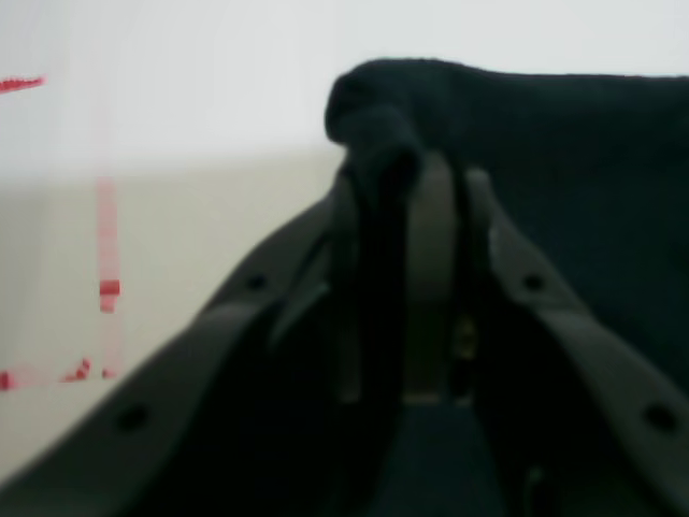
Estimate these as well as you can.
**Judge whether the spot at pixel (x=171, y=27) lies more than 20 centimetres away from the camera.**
yes

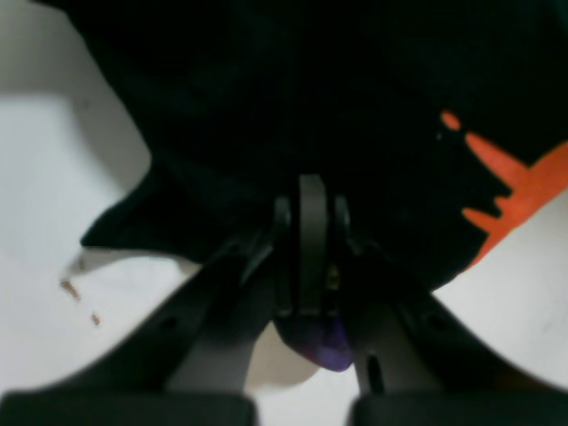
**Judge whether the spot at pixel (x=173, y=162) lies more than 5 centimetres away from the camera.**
yes

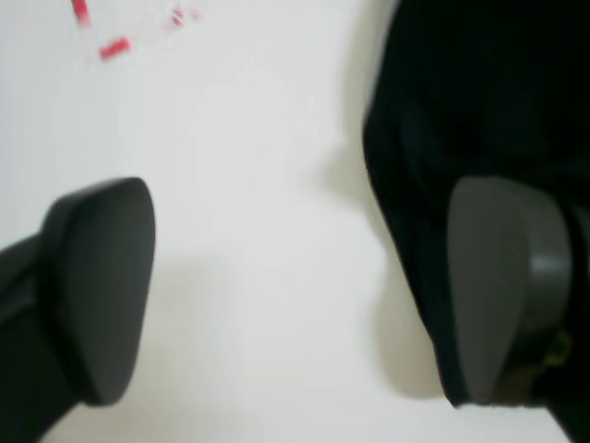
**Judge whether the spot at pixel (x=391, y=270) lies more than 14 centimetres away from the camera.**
yes

